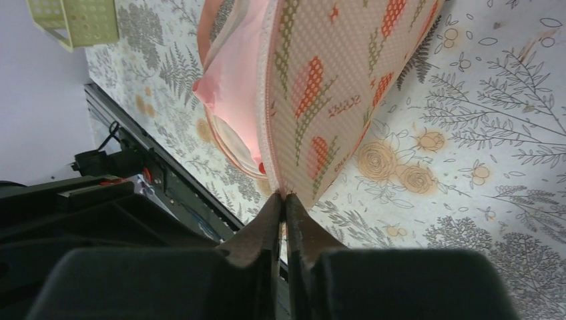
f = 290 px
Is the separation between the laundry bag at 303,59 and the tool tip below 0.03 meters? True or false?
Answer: False.
